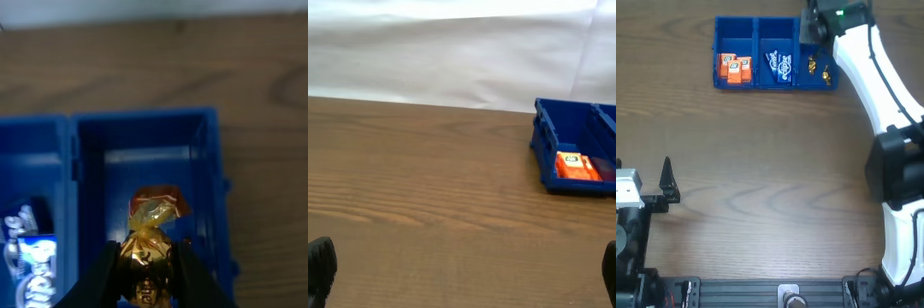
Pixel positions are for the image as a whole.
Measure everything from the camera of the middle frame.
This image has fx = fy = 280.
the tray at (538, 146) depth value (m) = 0.439
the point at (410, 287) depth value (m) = 0.257
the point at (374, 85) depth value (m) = 0.609
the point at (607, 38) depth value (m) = 0.520
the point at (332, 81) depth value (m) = 0.610
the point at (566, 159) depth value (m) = 0.400
